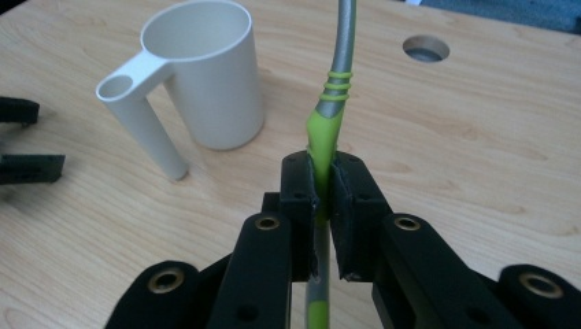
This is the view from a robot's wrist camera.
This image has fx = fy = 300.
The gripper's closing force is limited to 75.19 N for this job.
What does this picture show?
It shows a black gripper holding a slim grey and green object over a wooden-looking table with a white cup on it.
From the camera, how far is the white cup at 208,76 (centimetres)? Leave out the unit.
19.2
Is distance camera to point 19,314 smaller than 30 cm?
yes
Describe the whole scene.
A black gripper holds a thin grey and green object upright between its jaws, above a light wood-grain table. A white cup with an unusual handle stands on the table to the left, and there is a round hole in the tabletop to the right. Some other black parts poke in at the left edge.
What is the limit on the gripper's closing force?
75.19 N
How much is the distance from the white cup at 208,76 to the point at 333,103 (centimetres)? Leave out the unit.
12.7
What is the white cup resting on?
The white cup is on a table with a light wood-grain surface.
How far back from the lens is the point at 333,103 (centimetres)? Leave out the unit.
9.0
